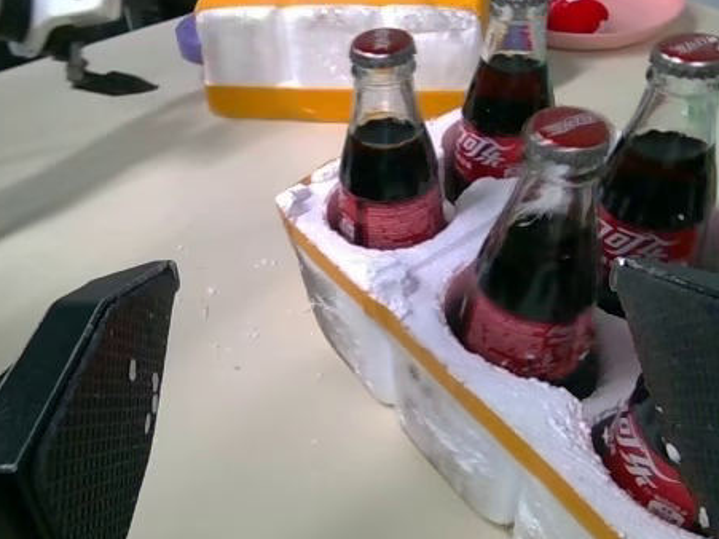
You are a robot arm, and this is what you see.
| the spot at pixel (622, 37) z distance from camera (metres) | 0.625 |
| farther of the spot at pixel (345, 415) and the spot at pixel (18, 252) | spot at pixel (18, 252) |
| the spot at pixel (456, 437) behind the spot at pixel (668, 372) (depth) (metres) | 0.184 |
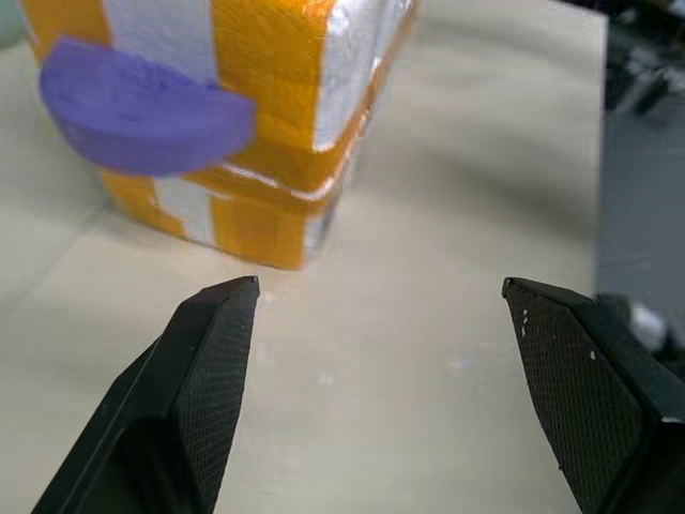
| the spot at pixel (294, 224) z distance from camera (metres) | 0.252 |
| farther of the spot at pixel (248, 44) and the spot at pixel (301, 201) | spot at pixel (301, 201) |
